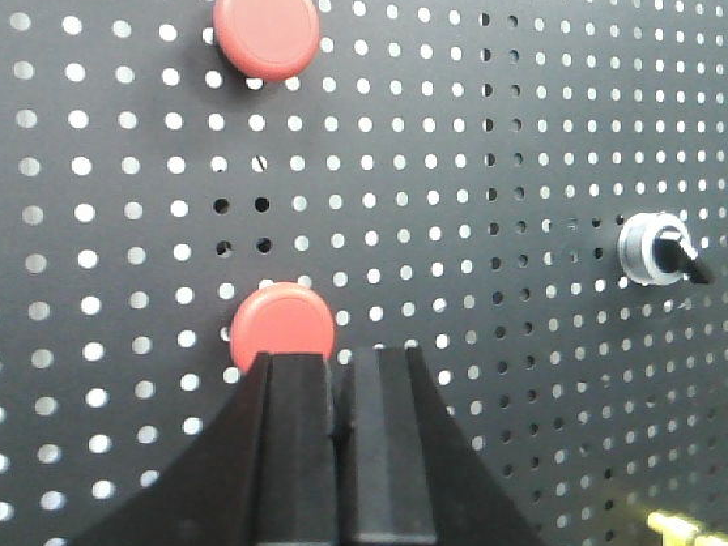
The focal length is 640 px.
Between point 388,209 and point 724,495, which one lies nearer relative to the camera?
point 388,209

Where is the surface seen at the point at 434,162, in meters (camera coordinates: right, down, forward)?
(0.031, -0.049, 0.284)

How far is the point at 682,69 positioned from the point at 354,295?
23.2 centimetres

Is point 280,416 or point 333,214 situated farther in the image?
point 333,214

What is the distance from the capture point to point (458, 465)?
0.085m

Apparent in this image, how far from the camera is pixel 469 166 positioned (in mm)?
290

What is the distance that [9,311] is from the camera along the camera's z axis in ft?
0.687

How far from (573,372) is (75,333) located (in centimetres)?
23.1

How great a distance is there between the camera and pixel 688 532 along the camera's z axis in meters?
0.330

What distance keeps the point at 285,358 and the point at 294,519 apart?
0.113 ft

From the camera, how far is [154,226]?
9.01 inches

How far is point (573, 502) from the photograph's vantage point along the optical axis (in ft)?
1.091

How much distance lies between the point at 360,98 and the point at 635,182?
16.5 cm

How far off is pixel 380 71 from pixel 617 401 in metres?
0.210

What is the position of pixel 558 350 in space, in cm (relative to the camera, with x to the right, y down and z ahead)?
(9.5, 3.8, 32.3)

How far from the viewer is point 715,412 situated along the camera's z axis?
0.385 metres

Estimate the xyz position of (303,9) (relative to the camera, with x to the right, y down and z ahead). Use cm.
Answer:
(-2.2, -9.6, 22.8)

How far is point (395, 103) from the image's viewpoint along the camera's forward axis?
0.271m

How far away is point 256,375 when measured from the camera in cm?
10.5

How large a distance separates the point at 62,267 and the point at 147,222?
0.032m

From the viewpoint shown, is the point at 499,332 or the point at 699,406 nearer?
the point at 499,332

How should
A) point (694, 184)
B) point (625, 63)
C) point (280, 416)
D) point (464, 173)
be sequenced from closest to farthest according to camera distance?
point (280, 416)
point (464, 173)
point (625, 63)
point (694, 184)

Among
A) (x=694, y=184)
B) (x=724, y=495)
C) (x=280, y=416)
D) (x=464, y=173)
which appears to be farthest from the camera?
(x=724, y=495)
